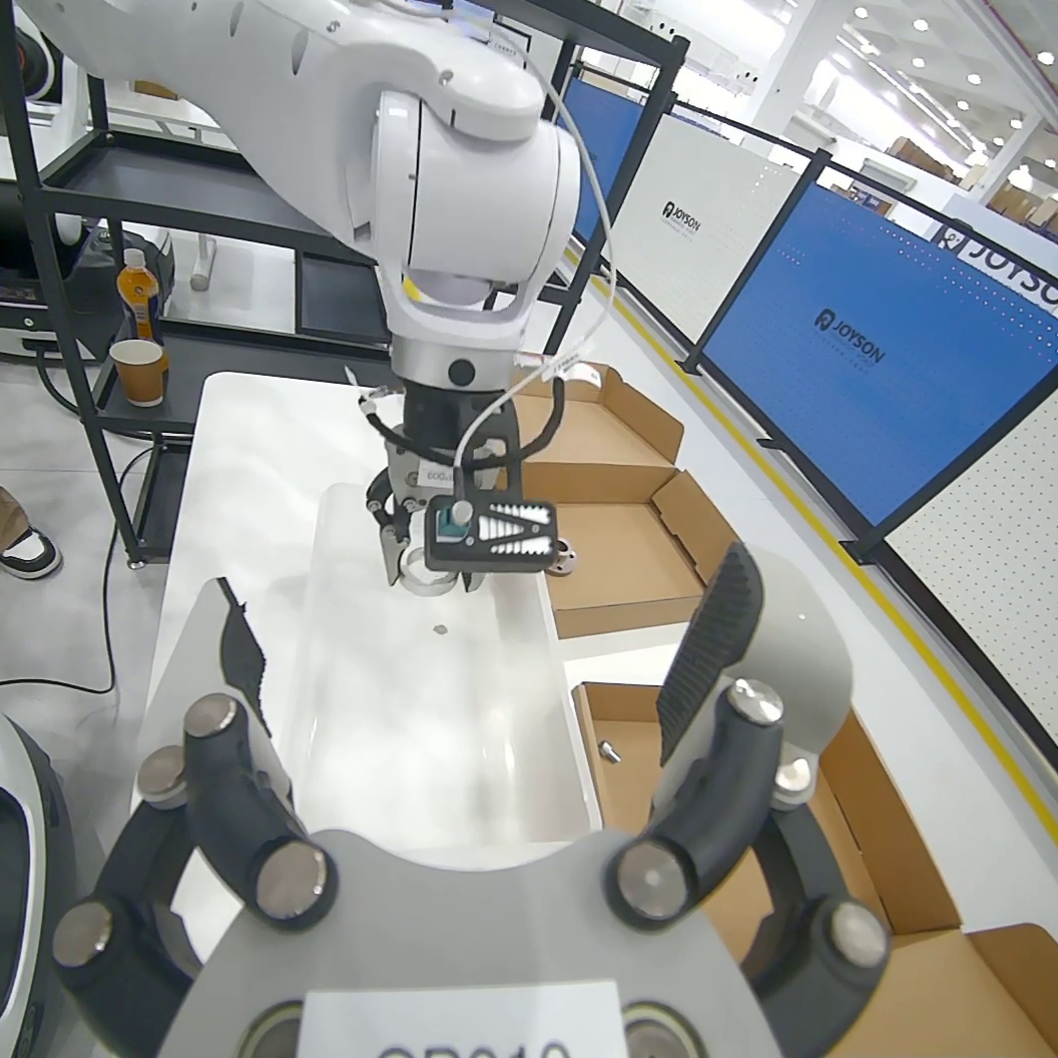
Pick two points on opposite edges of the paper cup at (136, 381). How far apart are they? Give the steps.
Real span ≈ 10.9 cm
Edge pixels: (135, 339), (138, 406)
Span in pixels = √((138 − 135)² + (406 − 339)²) = 67 px
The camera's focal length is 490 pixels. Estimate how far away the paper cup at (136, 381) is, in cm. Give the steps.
Depth = focal length × real span ÷ span in pixels = 490 × 10.9 ÷ 67 = 79.7 cm
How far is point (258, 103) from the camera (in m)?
0.23
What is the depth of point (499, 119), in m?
0.20
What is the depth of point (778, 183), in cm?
212.1
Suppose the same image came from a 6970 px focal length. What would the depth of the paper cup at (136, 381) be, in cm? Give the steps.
Depth = focal length × real span ÷ span in pixels = 6970 × 10.9 ÷ 67 = 1133.9 cm
